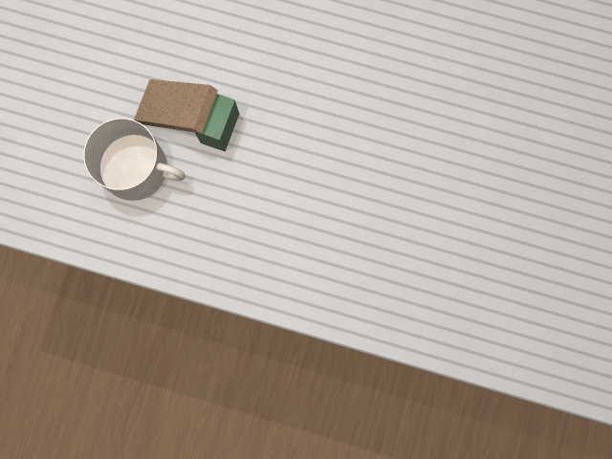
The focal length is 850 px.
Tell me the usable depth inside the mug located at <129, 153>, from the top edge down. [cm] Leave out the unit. 8
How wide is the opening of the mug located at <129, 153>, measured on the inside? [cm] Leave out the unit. 9
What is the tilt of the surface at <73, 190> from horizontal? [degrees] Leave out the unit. 0
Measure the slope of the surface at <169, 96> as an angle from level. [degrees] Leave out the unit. 37
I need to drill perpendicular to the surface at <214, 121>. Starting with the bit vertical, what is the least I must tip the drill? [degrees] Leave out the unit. 0
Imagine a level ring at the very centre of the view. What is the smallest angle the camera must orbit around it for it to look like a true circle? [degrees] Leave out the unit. 9
